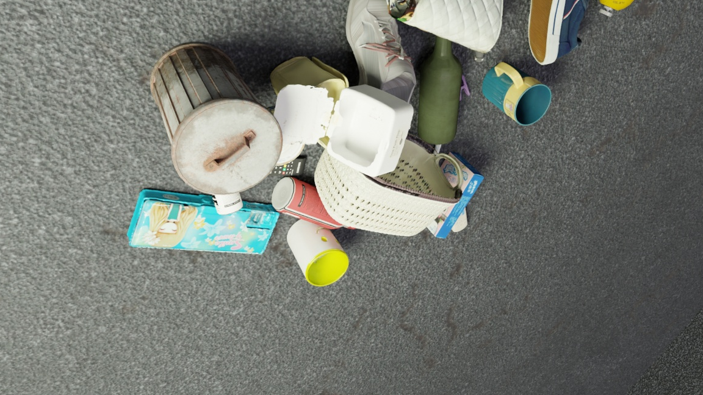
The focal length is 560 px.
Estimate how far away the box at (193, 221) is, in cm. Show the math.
Edges: (131, 217), (275, 226)
Physical size ≈ 23.7 cm
Size in the image = sqrt((275 - 131)^2 + (226 - 217)^2) = 144 px
Distance = focal length * physical size / size in the image = 560 * 23.7 / 144 = 92.2 cm
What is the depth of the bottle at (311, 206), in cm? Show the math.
Edges: (271, 202), (343, 226)
Physical size ≈ 13.5 cm
Size in the image = sqrt((343 - 271)^2 + (226 - 202)^2) = 76 px
Distance = focal length * physical size / size in the image = 560 * 13.5 / 76 = 99.5 cm
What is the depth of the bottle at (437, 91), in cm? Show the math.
Edges: (443, 38), (437, 145)
Physical size ≈ 18.4 cm
Size in the image = sqrt((443 - 437)^2 + (145 - 38)^2) = 107 px
Distance = focal length * physical size / size in the image = 560 * 18.4 / 107 = 96.3 cm
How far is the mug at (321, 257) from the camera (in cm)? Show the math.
Edges: (299, 220), (332, 283)
Physical size ≈ 13.1 cm
Size in the image = sqrt((332 - 299)^2 + (283 - 220)^2) = 71 px
Distance = focal length * physical size / size in the image = 560 * 13.1 / 71 = 103.3 cm
